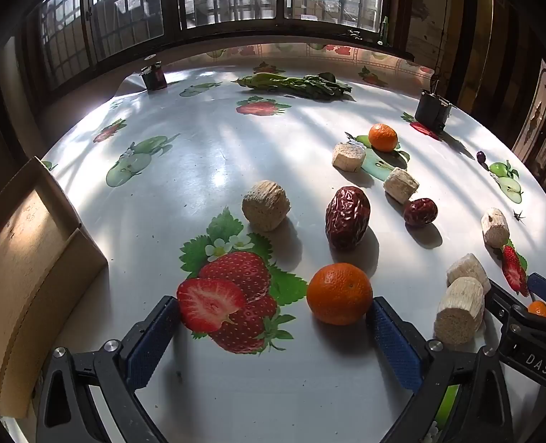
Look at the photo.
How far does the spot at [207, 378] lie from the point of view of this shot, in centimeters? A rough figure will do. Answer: approx. 8 centimeters
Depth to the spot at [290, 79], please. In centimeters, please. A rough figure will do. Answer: approx. 31 centimeters
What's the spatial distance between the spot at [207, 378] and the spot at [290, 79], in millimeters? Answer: approx. 394 millimeters
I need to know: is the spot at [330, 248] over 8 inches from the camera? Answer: no
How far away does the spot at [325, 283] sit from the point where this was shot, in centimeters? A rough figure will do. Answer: approx. 9 centimeters
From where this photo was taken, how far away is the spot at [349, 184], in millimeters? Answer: approx. 171 millimeters
